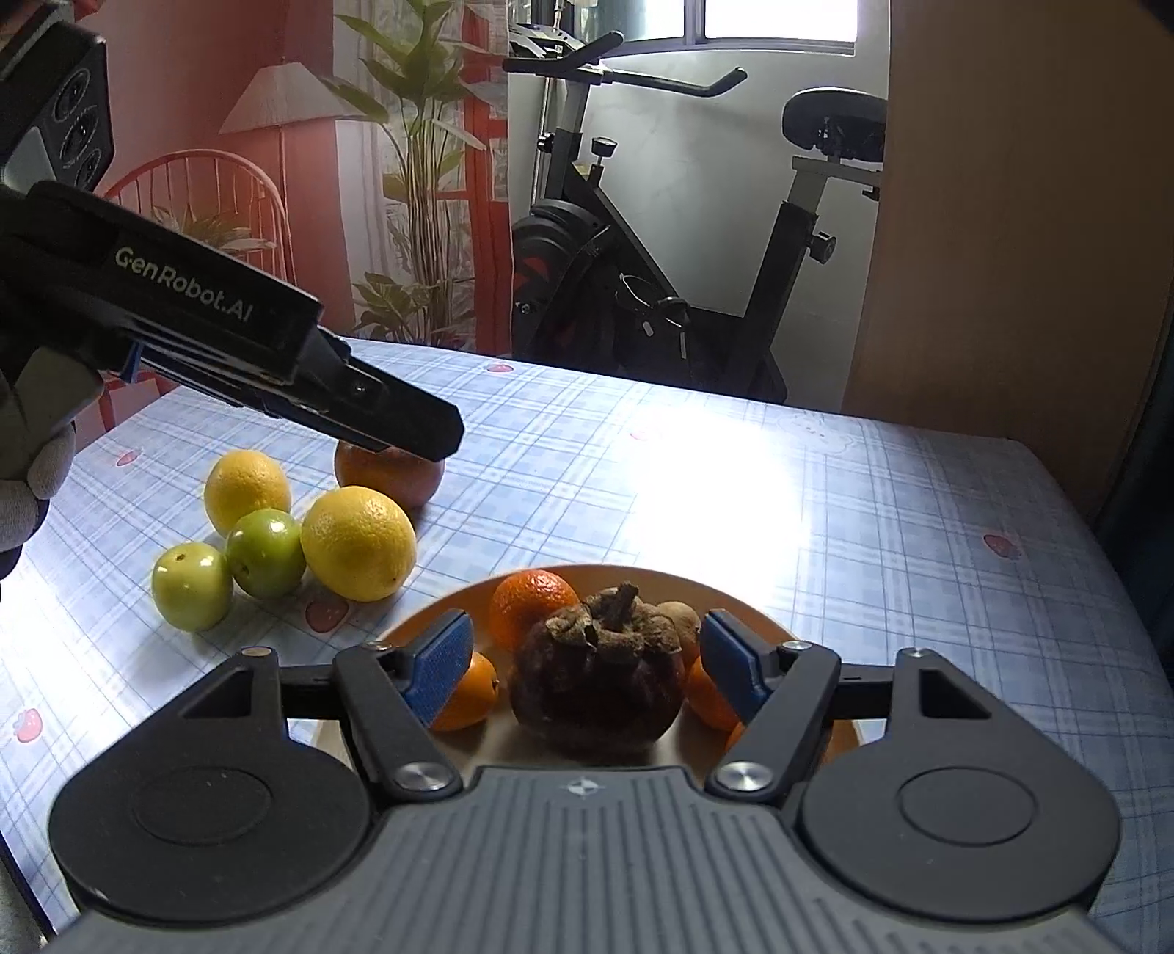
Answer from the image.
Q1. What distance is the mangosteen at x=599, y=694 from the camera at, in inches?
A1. That's 6.4 inches.

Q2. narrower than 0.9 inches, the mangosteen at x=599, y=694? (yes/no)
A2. no

